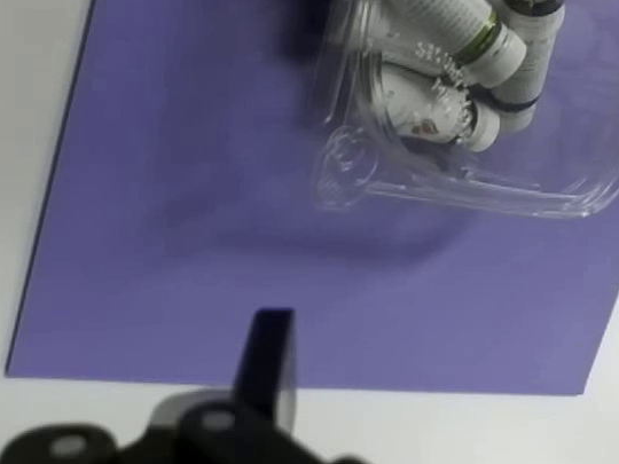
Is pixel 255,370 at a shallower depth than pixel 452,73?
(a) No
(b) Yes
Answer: b
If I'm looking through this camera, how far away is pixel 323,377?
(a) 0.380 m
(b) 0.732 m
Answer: a
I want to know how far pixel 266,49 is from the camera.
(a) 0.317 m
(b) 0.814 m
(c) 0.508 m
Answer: a
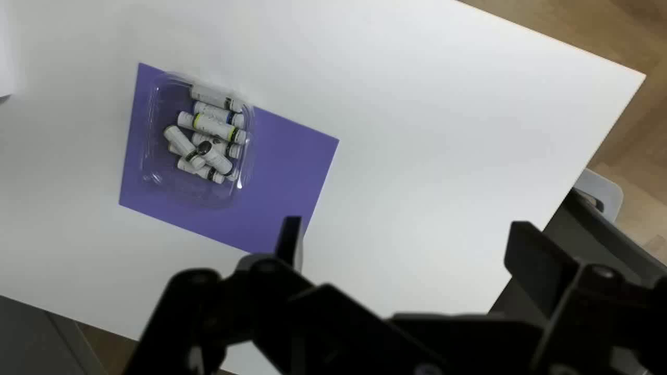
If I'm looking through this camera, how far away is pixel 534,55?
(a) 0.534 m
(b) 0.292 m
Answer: a
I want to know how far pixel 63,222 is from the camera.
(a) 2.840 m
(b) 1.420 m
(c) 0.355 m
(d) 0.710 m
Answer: d
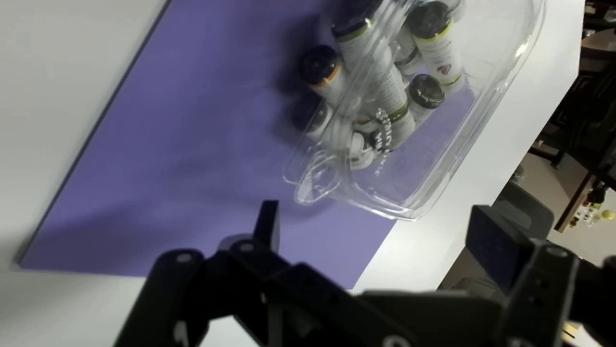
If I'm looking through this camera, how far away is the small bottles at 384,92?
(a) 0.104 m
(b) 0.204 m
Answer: b
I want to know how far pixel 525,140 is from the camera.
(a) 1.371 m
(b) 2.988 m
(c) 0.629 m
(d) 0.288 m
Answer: c
